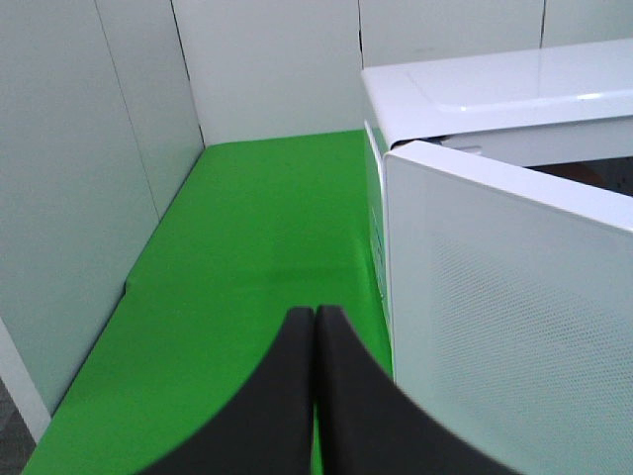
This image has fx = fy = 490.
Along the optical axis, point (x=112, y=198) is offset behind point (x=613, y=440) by 40.0 cm.
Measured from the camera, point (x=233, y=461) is 6.1 cm away.
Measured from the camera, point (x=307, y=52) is 94.1 cm away.
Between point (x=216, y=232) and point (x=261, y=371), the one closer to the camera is point (x=261, y=371).
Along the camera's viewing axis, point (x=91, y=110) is 60.1 cm out.
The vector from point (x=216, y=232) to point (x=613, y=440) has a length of 56.8 cm.
